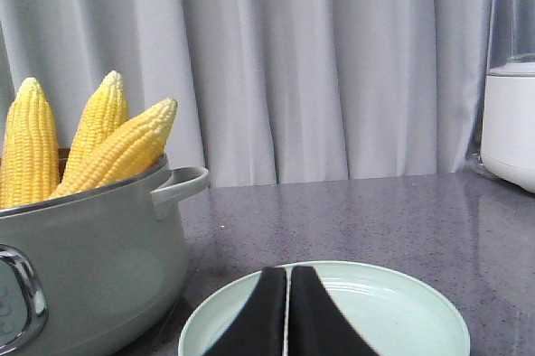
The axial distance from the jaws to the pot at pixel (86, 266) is 15.7 cm.
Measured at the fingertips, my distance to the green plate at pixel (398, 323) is 24.8 cm.
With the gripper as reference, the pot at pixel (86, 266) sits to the left.
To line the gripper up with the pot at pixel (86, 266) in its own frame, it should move 13.2 cm left and 8.3 cm down.
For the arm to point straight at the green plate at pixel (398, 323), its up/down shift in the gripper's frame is 14.8 cm down.
